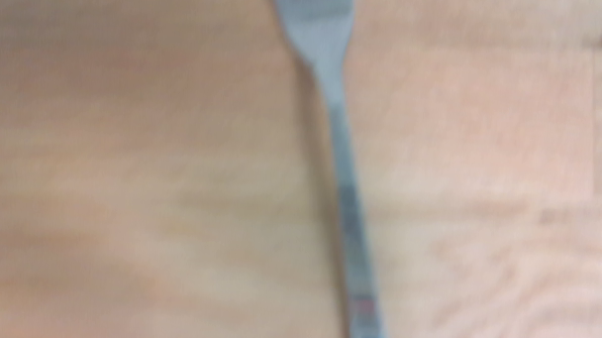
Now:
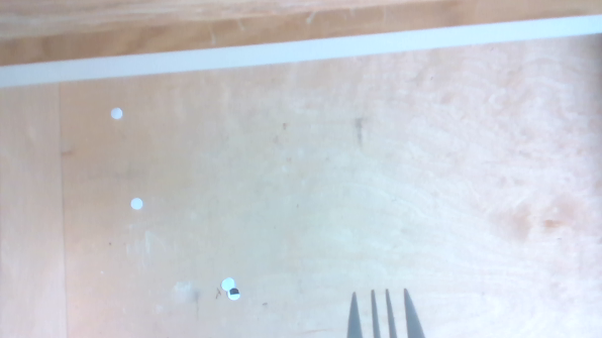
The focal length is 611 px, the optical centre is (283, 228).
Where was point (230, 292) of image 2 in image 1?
out of view
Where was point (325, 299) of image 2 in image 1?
out of view
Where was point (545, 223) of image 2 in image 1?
out of view
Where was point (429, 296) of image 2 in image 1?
out of view
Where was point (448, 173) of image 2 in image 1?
out of view
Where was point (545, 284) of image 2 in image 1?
out of view
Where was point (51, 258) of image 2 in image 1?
out of view
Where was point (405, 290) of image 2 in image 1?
out of view
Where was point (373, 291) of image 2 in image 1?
out of view
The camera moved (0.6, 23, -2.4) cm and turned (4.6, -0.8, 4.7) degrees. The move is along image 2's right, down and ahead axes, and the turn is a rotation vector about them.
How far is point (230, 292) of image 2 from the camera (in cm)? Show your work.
Match in image 1: out of view, so can't triangulate
Estimated depth ≈ 40.9 cm
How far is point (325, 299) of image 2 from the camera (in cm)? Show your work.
Match in image 1: out of view, so can't triangulate
Estimated depth ≈ 40.7 cm
